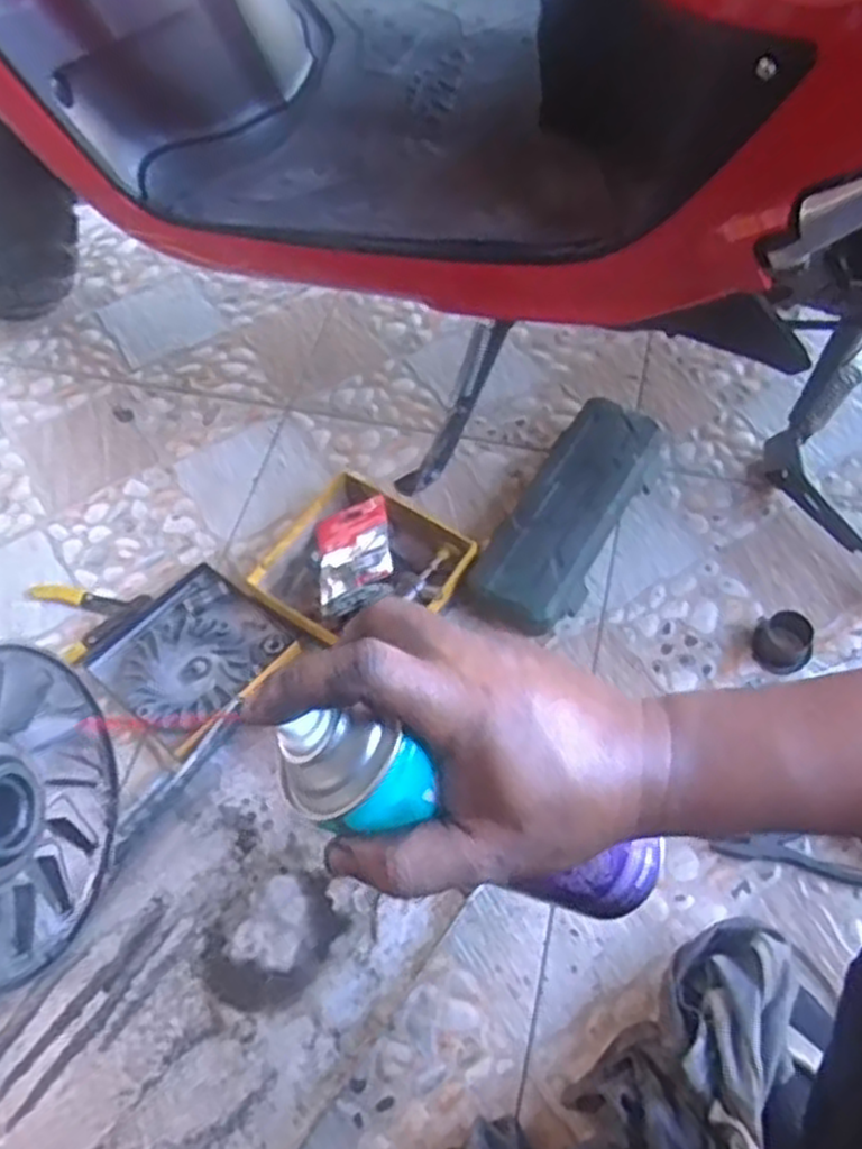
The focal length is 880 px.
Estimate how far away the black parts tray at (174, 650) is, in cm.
86.0
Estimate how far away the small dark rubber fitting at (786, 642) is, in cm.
87.2
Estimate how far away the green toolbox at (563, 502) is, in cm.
93.8
